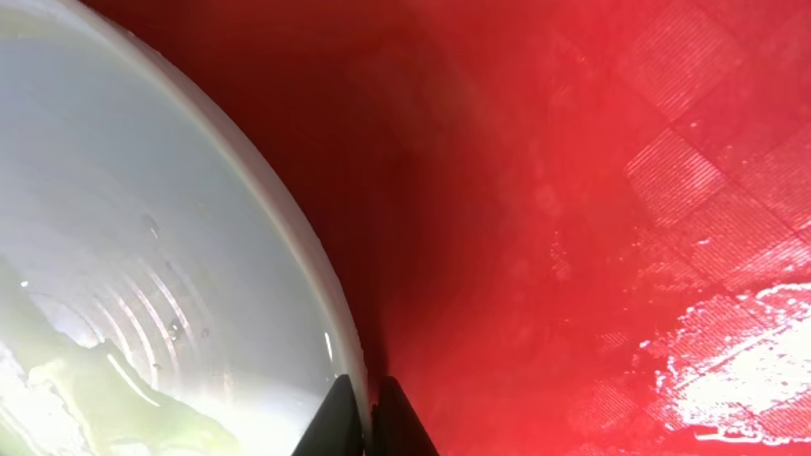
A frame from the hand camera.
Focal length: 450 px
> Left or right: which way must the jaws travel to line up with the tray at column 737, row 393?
Right, judging by the image.
